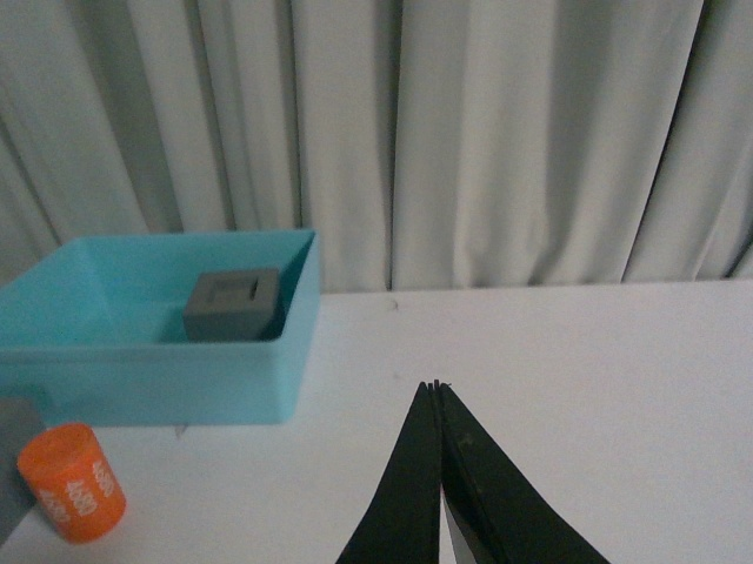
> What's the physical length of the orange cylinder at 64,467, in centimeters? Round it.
9 cm
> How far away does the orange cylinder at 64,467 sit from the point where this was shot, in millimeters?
322 mm
